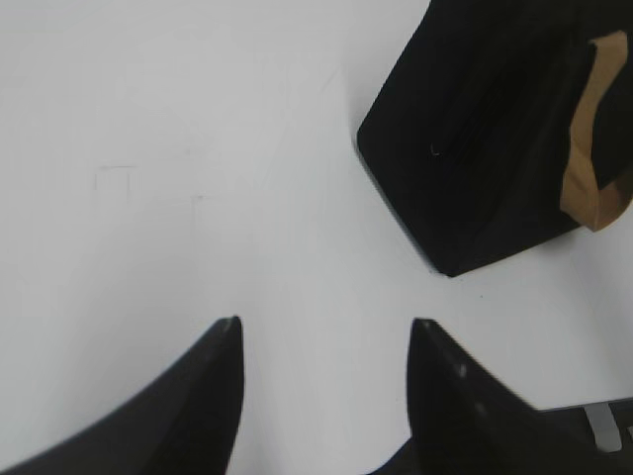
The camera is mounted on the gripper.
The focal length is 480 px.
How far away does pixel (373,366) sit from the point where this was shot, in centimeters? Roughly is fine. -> About 34 cm from the camera.
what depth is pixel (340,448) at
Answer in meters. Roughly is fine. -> It's roughly 0.31 m from the lens.
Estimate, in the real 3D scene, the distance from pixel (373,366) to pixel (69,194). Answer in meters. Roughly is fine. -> About 0.27 m apart.
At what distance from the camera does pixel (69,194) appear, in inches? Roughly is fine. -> Around 15 in.
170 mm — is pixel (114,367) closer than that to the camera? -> No
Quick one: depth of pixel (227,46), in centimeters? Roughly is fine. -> Close to 51 cm.
